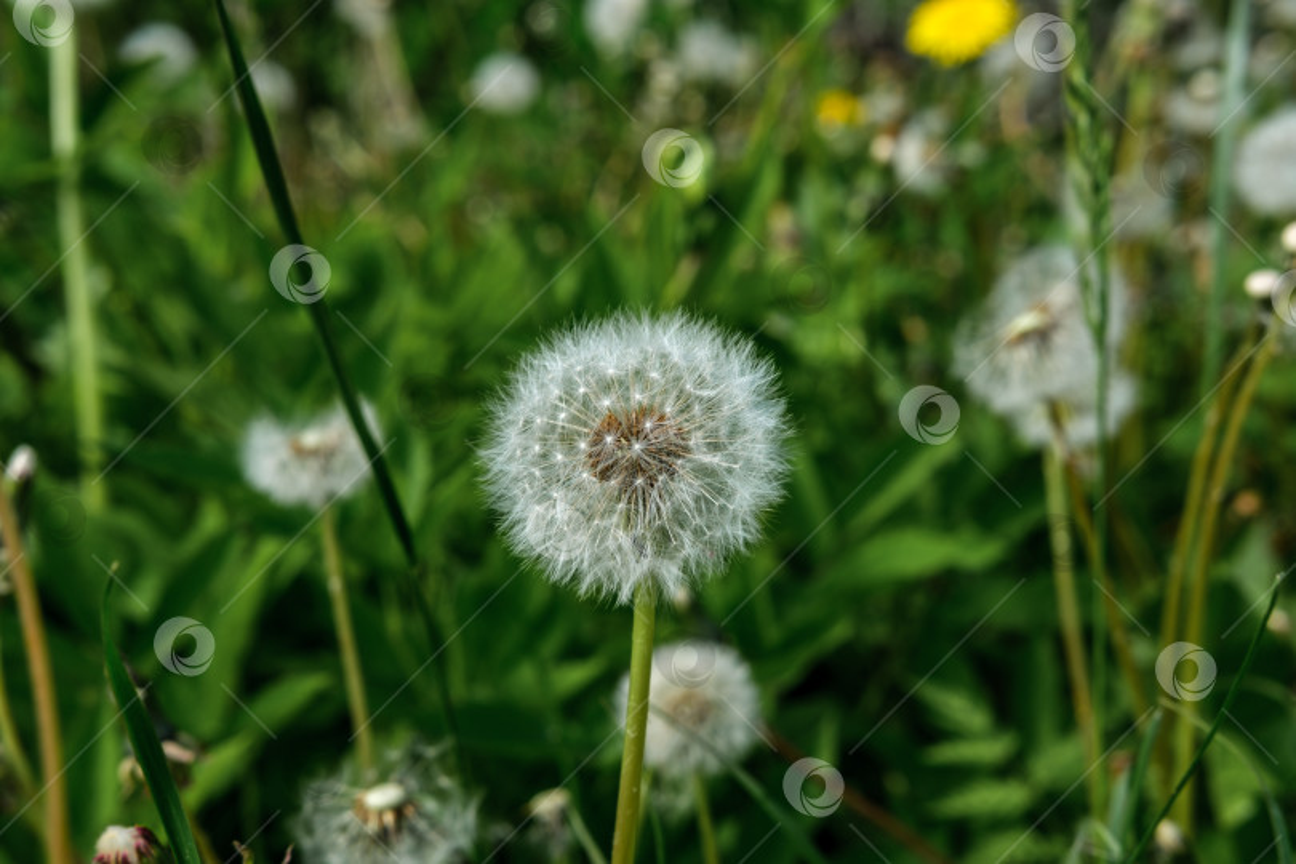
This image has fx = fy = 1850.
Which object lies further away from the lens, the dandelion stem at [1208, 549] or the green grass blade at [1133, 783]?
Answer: The dandelion stem is farther.
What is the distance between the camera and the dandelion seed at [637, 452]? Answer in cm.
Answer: Depth: 25.9 cm.
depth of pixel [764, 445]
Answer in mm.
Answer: Close to 262 mm.
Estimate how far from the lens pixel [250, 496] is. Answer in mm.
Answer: It's about 389 mm away.
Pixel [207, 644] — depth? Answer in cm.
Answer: Close to 38.4 cm.
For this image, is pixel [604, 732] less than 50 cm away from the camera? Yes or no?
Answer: yes
